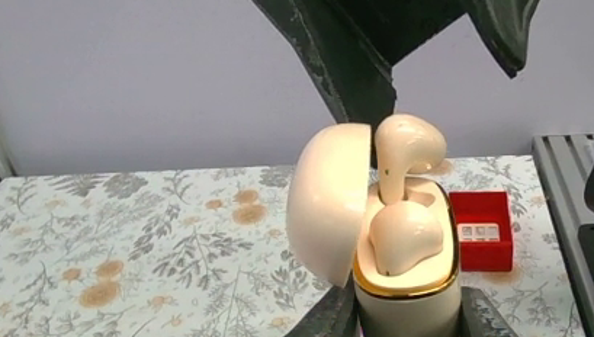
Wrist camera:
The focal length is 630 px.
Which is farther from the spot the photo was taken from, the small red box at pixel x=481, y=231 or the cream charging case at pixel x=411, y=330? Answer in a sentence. Comparing the small red box at pixel x=481, y=231 with the cream charging case at pixel x=411, y=330, the object at greater depth is the small red box.
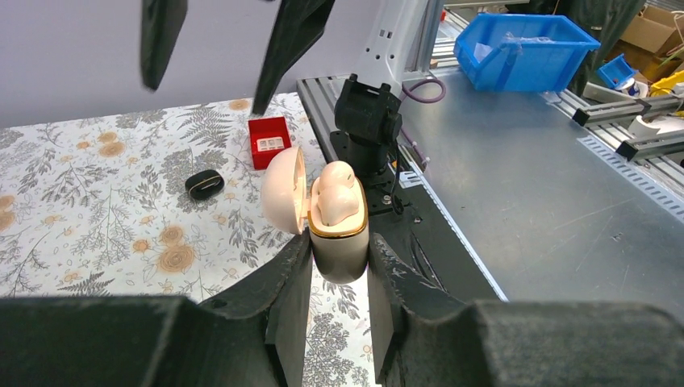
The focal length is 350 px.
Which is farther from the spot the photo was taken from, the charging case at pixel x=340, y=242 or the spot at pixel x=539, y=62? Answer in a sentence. Comparing the charging case at pixel x=340, y=242 with the spot at pixel x=539, y=62, the object at greater depth is the spot at pixel x=539, y=62.
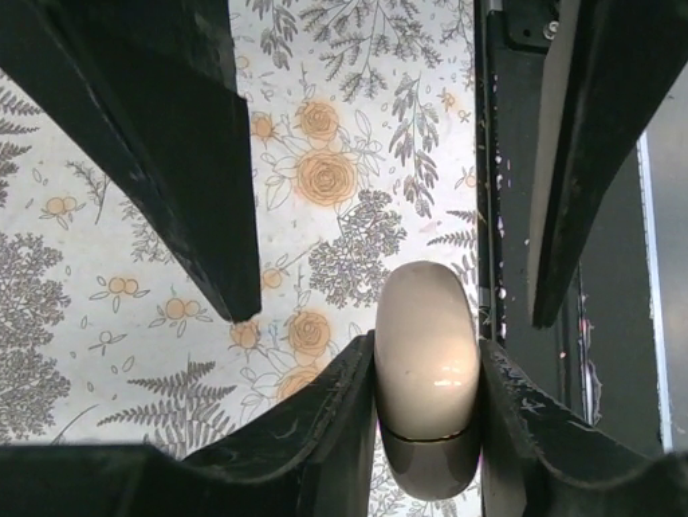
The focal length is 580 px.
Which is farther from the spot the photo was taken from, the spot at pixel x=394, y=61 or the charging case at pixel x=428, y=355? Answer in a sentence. Comparing the spot at pixel x=394, y=61 with the charging case at pixel x=428, y=355, the object at greater depth is the spot at pixel x=394, y=61.
